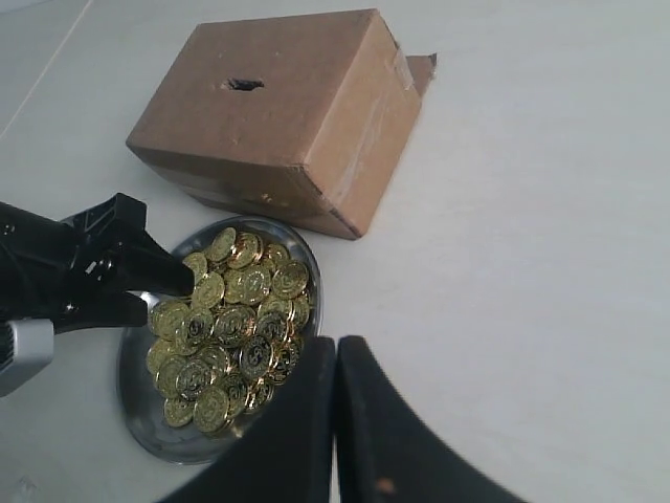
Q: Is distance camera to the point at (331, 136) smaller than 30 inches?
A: Yep
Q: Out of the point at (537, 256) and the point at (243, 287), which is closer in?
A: In the comparison between the point at (537, 256) and the point at (243, 287), the closer to the camera is the point at (537, 256).
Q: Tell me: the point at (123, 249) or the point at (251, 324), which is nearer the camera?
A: Between the point at (123, 249) and the point at (251, 324), the one more in the foreground is the point at (123, 249).
